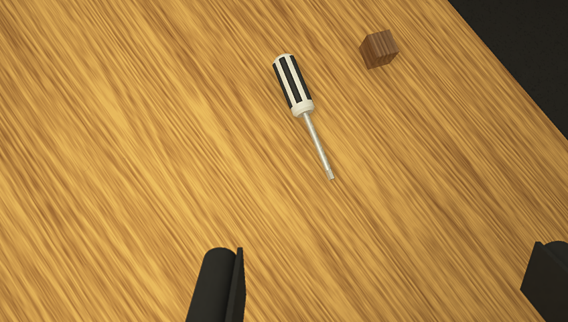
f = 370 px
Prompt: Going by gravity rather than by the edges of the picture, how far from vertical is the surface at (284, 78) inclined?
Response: 37 deg

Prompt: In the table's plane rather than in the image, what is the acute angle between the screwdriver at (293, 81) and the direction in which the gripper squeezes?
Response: 70 deg

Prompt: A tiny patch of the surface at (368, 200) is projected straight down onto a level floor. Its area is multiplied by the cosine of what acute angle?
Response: 0 deg

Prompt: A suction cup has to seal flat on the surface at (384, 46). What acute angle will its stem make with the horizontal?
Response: 90 deg

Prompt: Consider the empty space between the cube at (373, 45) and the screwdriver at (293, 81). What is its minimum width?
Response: 8 cm

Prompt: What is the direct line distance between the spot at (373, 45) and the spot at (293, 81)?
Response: 10 cm

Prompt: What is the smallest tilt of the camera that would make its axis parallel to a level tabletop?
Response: 73 deg

